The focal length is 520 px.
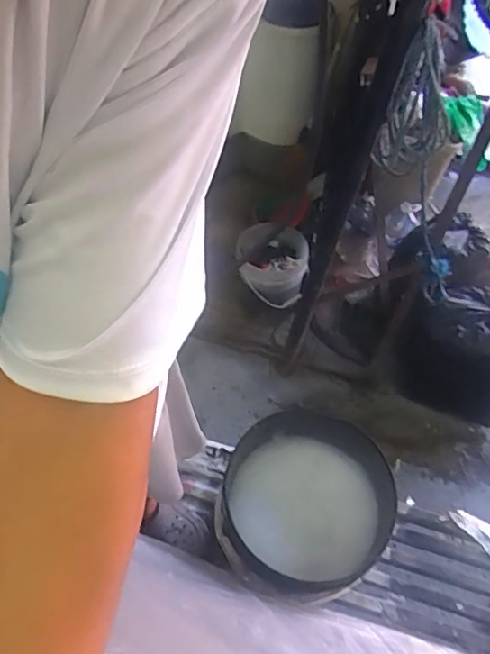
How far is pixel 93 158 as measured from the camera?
0.198m

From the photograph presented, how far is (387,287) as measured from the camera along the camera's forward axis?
2023 millimetres

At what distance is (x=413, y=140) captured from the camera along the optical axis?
1223 millimetres

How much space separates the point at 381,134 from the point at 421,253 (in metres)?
0.422

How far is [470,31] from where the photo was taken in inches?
95.36

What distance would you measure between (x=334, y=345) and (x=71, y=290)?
6.749 ft

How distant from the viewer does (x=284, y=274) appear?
2.158 metres

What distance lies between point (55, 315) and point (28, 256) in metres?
0.029

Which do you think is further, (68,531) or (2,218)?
(68,531)

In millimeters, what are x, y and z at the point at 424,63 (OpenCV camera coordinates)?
(384, -563, 1101)

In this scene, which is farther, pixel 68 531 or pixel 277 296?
pixel 277 296

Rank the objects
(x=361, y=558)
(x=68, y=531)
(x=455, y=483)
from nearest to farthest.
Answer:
(x=68, y=531)
(x=361, y=558)
(x=455, y=483)

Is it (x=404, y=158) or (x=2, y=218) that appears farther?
(x=404, y=158)

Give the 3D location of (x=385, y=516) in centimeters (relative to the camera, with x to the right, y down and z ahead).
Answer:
(24.9, 33.7, 91.5)

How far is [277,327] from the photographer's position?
2.186 metres

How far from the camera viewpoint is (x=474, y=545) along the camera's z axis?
1185mm

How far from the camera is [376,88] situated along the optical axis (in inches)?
46.84

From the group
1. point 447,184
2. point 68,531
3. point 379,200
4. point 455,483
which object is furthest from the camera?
point 447,184

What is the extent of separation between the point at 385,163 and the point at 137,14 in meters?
1.213

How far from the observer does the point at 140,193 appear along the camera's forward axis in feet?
0.689

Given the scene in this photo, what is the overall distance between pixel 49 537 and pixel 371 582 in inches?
42.19

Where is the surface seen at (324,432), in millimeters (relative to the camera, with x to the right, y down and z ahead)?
(155, 205, 999)

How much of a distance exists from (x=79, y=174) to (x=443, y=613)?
1.242 m
